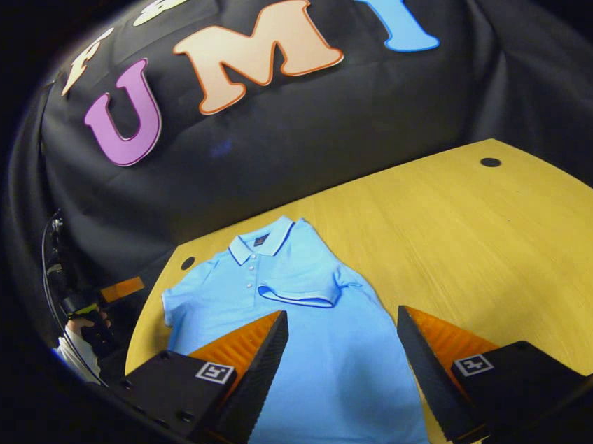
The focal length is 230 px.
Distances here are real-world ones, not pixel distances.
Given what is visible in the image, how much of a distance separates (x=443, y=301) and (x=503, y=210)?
0.209 m

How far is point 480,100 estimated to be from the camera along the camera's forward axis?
387mm

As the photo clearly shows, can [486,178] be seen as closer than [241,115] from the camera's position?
Yes

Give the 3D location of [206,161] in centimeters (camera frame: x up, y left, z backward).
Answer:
(17.1, 23.9, -52.7)

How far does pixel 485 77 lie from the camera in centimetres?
33.5

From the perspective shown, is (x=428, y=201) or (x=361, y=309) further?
(x=428, y=201)

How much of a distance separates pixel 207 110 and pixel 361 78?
1.224 feet

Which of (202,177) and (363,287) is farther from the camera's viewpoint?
(202,177)

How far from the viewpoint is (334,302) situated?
27.3 centimetres

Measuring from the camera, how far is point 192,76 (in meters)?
0.390

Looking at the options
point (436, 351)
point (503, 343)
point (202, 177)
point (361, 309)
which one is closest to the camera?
point (436, 351)

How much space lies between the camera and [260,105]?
45.1cm

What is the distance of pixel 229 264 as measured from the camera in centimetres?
46.8

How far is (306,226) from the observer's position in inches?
17.37

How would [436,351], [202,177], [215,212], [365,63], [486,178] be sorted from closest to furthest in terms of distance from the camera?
[436,351]
[486,178]
[365,63]
[202,177]
[215,212]

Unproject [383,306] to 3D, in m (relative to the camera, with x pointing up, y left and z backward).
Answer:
(-0.117, -0.100, -0.237)

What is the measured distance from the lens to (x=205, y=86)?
1.343ft

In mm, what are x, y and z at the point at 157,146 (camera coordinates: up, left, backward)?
(220, 386, -486)

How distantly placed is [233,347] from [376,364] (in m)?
0.169

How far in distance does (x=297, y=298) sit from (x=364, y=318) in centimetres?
10.3

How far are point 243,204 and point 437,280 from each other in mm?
513

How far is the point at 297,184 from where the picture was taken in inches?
22.54

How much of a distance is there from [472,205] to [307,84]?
0.451 metres
